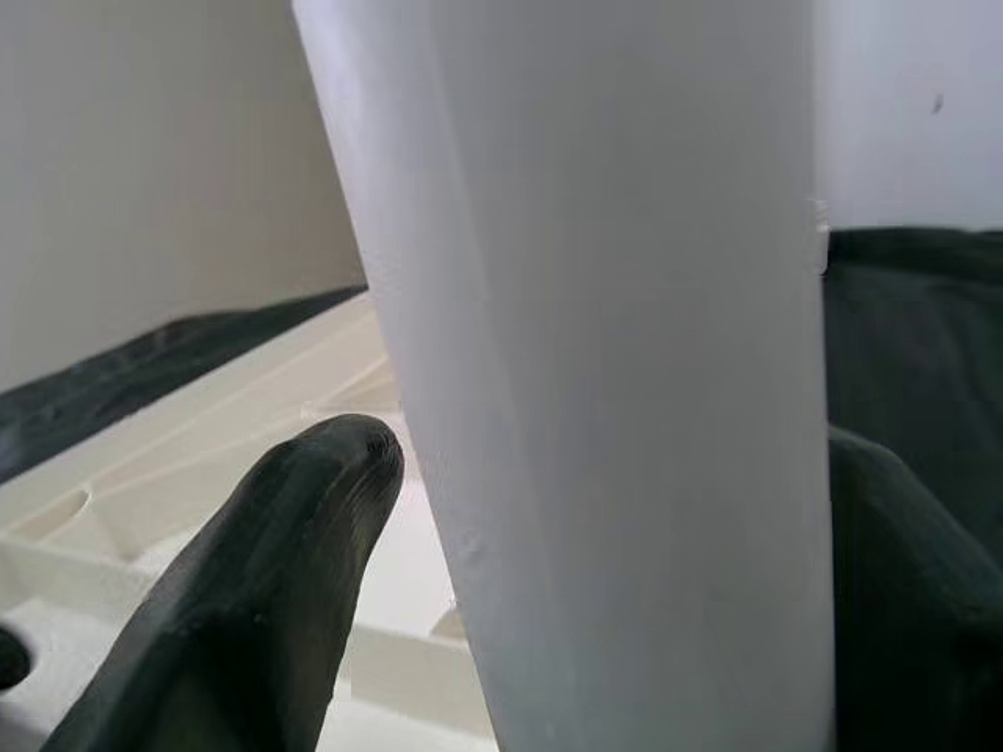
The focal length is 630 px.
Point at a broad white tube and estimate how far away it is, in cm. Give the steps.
Position in the image: (621, 594)
Edges: (401, 381), (821, 366)
Size in pixels = sqrt((821 - 401)^2 + (381 - 366)^2) = 420 px
Physical size: about 4.1 cm
Depth = focal length * physical size / size in pixels = 630 * 4.1 / 420 = 6.2 cm
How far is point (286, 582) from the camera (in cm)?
6.1
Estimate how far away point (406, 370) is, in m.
0.063
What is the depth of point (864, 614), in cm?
6.2
